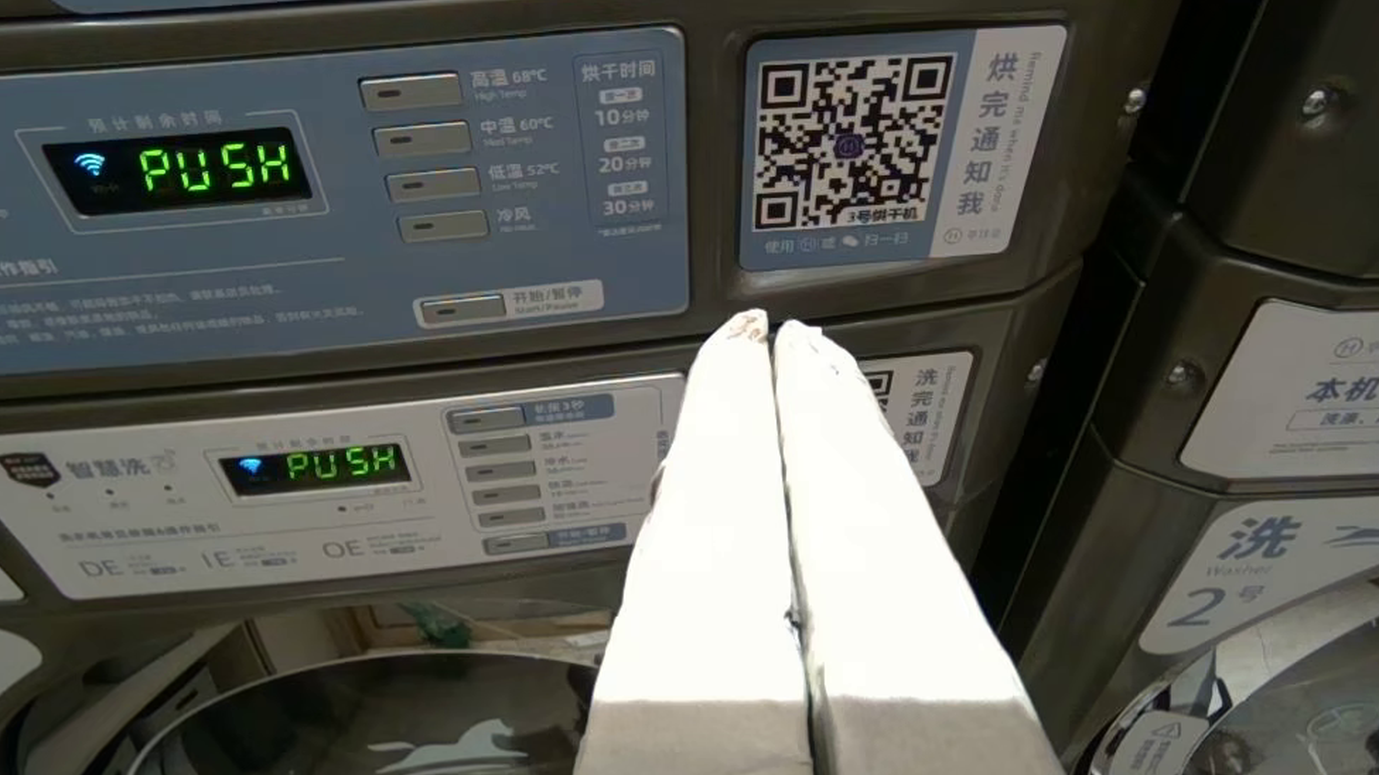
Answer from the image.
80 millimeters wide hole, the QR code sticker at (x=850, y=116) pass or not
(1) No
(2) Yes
(2) Yes
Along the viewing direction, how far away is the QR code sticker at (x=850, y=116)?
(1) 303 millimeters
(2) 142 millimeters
(1) 303 millimeters
